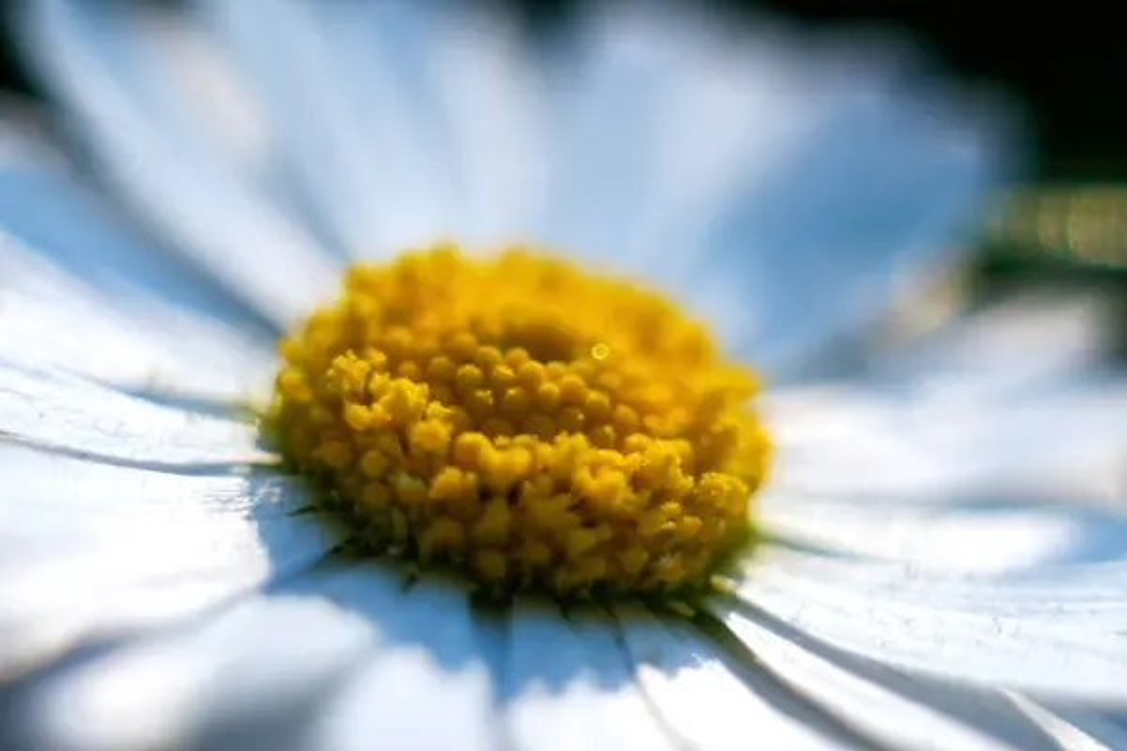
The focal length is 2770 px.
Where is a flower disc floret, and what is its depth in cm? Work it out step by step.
Pixel: (523, 423)
Opposite edges: (286, 363), (759, 483)
Size in pixels = √((759 − 286)² + (483 − 363)²) = 488 px
Actual size ≈ 1.4 cm
Depth = focal length × actual size / size in pixels = 2770 × 1.4 / 488 = 7.9 cm
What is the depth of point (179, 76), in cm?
10.3
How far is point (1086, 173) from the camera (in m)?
0.12
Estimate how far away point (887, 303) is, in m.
0.11
